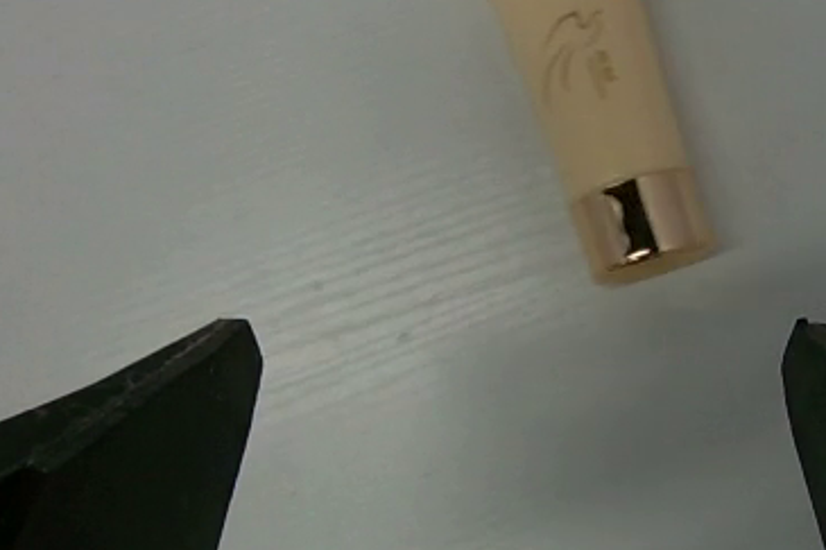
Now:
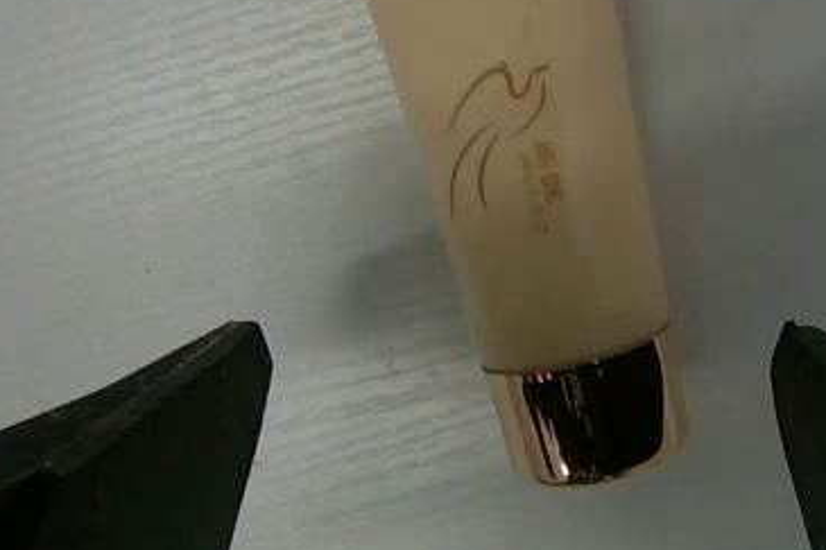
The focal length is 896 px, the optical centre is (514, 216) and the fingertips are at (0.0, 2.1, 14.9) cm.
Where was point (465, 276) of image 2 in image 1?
[553, 136]
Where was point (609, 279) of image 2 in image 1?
[650, 129]
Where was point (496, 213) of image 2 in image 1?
[574, 93]
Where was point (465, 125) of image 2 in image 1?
[552, 46]
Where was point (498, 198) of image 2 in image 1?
[575, 84]
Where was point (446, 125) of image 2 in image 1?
[541, 48]
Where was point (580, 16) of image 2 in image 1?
out of view
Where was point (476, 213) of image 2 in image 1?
[562, 96]
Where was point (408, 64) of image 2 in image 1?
[516, 18]
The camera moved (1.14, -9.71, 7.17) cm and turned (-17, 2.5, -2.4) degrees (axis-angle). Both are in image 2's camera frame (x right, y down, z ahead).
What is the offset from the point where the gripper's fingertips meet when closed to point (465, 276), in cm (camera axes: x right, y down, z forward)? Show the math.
In image 1: (553, 136)
Lens distortion: small
With the camera's turn undone = (553, 136) rotated by (17, -2.5, 2.4) degrees = (524, -147)
Disparity in y = -147 − 276 = -423 px
Pixels from centre = -147 − 216 = -363 px
Depth = (focal length × move down − pixels from centre × move ahead) ÷ disparity = (896 × (-9.71) − (-363) × 7.17) ÷ (-423) = (-8700.16 − (-2602.71)) ÷ (-423) = -6097.45 ÷ (-423) = 14.4 cm
Right of the camera = (x − centre x) × depth ÷ focal length = (465 − 514) × 14.4 ÷ 896 = -0.8 cm
Down from the camera = (y − centre y) × depth ÷ focal length = (276 − 216) × 14.4 ÷ 896 = 1.0 cm
Offset = (right, down, depth) − fingertips = (-0.8, 1.0, 14.4) − (0.0, 2.1, 14.9) = (-0.8, -1.1, -0.5) cm
Is that point where the fingertips would close? maybe
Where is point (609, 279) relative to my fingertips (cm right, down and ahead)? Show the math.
In image 1: (650, 129)
Lens distortion: small
With the camera's turn undone = (650, 129) rotated by (17, -2.5, 2.4) degrees = (628, -149)
Disparity in y = -149 − 279 = -428 px
Pixels from centre = -149 − 216 = -365 px
Depth = (focal length × move down − pixels from centre × move ahead) ÷ disparity = (896 × (-9.71) − (-365) × 7.17) ÷ (-428) = (-8700.16 − (-2617.05)) ÷ (-428) = -6083.11 ÷ (-428) = 14.2 cm
Right of the camera = (x − centre x) × depth ÷ focal length = (609 − 514) × 14.2 ÷ 896 = 1.5 cm
Down from the camera = (y − centre y) × depth ÷ focal length = (279 − 216) × 14.2 ÷ 896 = 1.0 cm
Offset = (right, down, depth) − fingertips = (1.5, 1.0, 14.2) − (0.0, 2.1, 14.9) = (1.5, -1.1, -0.7) cm
Is that point where the fingertips would close? maybe
